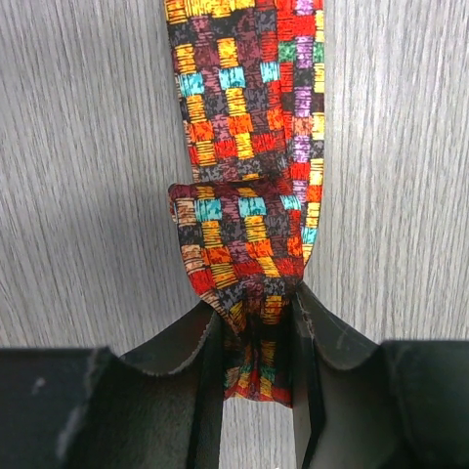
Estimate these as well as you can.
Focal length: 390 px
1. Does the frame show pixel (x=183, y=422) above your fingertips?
No.
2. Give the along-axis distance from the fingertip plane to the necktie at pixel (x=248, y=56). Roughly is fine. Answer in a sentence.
The fingertips would draw even with the necktie at pixel (x=248, y=56) after a forward move of 4 cm.
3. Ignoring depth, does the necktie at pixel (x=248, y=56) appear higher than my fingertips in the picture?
Yes.
